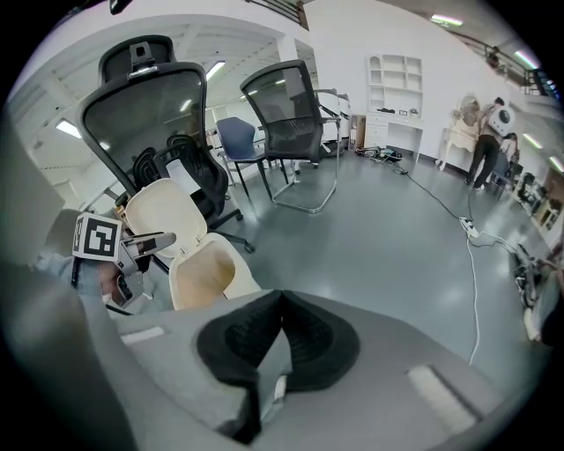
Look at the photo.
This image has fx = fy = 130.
Q: Please report the distance between the lens and the spot at pixel (x=276, y=222).
A: 40.7 inches
Q: What depth would a depth sensor at the camera report for the spot at pixel (x=329, y=249)?
A: 30.0 inches
Q: I'd like the distance from the camera to the spot at pixel (x=178, y=222).
A: 13.4 inches
